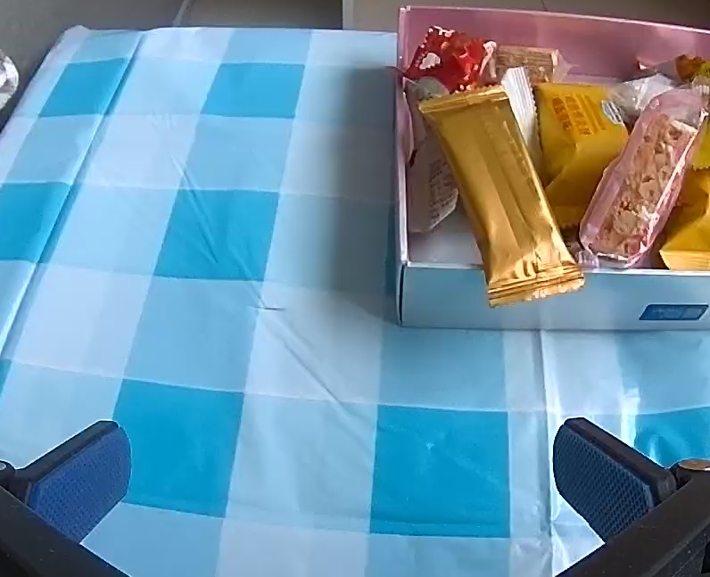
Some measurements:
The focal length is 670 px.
- distance camera to the point at (144, 342): 29.3 cm.
- depth of the point at (623, 485): 10.9 cm.
- depth at the point at (507, 532): 24.6 cm.
- larger camera distance the point at (565, 455) or the point at (513, 187): The point at (513, 187).
